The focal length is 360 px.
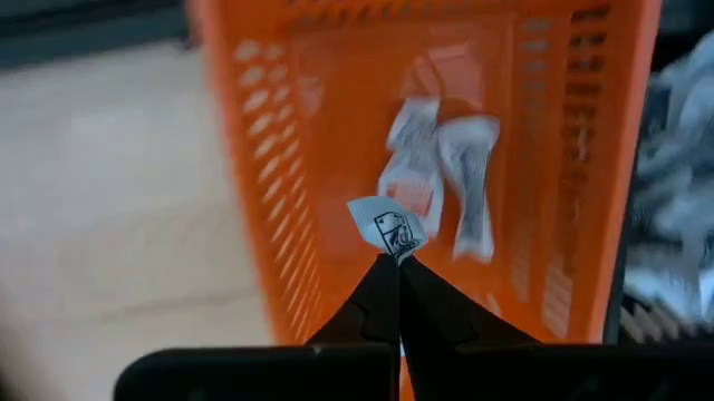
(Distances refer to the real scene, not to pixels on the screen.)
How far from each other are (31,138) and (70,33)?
5.4 centimetres

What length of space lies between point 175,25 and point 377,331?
4.78 inches

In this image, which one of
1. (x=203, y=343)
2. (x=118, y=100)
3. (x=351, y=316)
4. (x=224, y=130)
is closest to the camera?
(x=351, y=316)

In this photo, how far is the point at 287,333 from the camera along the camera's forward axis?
0.121 meters

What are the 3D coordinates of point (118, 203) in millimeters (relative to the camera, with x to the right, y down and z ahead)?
(-107, 0, 158)

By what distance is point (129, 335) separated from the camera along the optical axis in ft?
0.607

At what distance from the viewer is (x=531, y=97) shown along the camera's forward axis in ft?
0.446

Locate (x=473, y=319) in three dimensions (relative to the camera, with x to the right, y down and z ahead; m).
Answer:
(0.021, 0.021, 0.065)

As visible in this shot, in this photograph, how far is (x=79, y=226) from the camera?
0.161m

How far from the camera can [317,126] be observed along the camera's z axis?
0.147 m

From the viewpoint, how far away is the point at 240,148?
0.096 m

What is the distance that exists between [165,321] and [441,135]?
0.162 m

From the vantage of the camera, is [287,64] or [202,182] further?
[202,182]

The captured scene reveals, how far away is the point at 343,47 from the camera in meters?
0.136

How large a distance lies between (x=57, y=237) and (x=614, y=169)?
8.72 inches

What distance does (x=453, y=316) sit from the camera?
66mm

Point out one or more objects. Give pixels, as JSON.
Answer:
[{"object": "small white sachet", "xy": [384, 227]}]

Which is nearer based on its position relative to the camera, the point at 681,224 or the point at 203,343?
the point at 681,224
